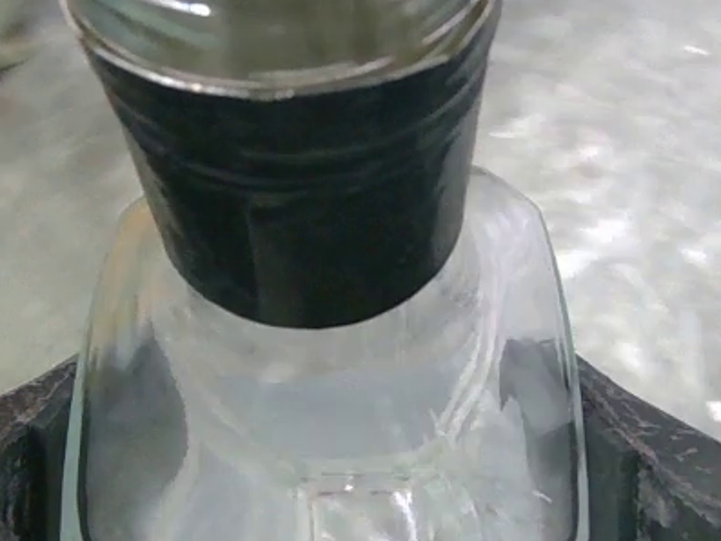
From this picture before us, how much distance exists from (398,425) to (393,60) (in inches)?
1.94

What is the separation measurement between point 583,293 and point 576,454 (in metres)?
0.305

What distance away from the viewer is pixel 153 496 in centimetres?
9.8

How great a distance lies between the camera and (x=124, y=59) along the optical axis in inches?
2.53

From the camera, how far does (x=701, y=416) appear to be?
1.208 feet

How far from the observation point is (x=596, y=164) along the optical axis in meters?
0.424

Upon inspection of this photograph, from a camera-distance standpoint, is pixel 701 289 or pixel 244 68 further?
pixel 701 289

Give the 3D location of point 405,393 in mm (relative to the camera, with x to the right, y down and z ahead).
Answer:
(6, 15, 99)

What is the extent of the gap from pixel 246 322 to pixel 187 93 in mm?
41

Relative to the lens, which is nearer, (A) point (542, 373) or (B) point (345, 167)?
(B) point (345, 167)

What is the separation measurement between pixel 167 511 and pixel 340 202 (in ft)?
0.154

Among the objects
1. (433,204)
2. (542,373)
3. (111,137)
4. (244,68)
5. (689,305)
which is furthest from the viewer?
(111,137)

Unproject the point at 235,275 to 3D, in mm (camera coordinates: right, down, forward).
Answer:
(-14, 0, 87)

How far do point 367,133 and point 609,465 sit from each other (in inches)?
1.89

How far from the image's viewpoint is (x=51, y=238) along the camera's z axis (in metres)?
0.410

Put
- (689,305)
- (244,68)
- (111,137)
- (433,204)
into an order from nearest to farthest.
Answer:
(244,68)
(433,204)
(689,305)
(111,137)

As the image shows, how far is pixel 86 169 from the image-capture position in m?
0.426

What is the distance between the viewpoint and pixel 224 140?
0.068m

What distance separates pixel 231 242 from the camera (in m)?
0.081

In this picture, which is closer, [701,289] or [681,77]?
[701,289]

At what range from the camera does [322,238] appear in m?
0.079

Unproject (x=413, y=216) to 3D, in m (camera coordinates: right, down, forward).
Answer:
(0.006, -0.006, 0.083)

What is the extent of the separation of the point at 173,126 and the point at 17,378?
0.352m
